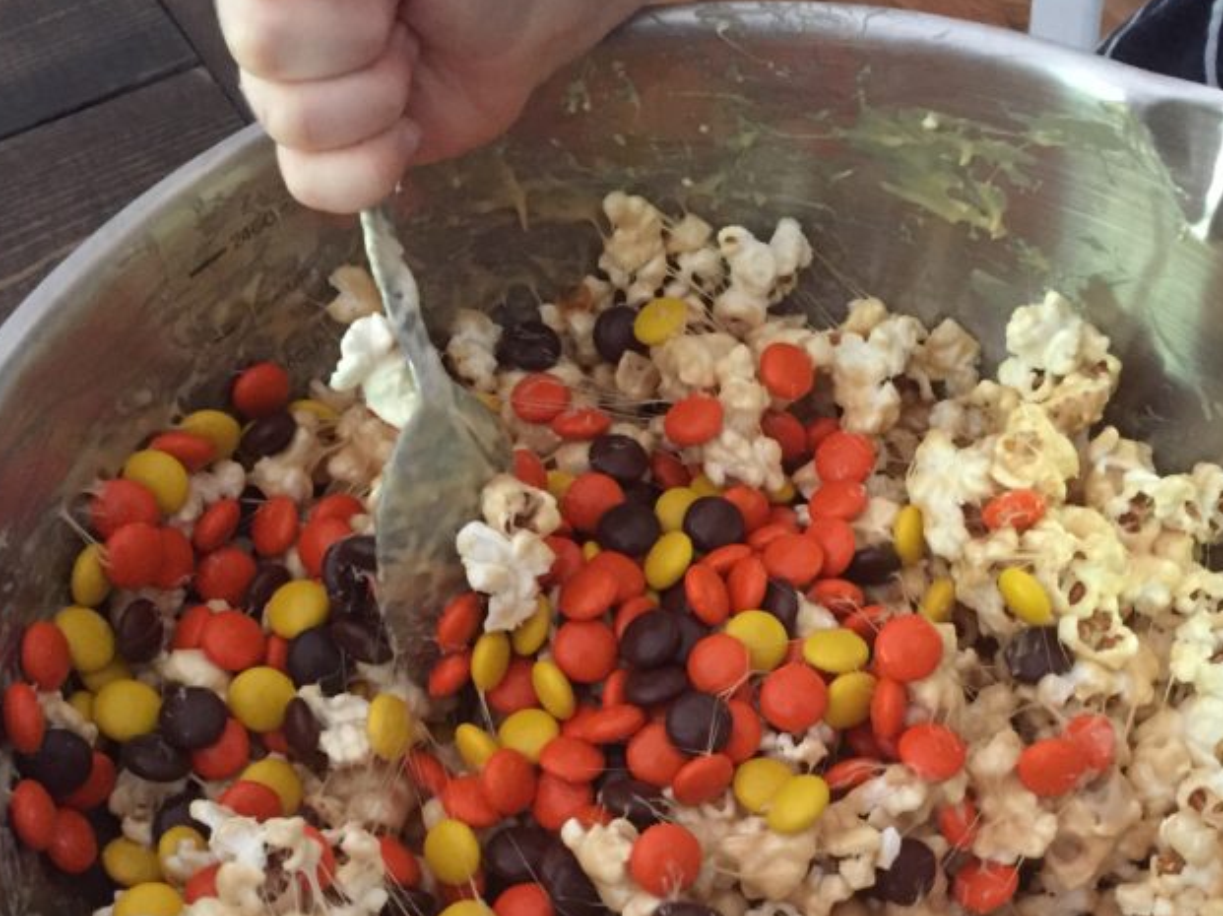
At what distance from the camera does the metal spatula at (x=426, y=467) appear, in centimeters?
about 53.9 centimeters
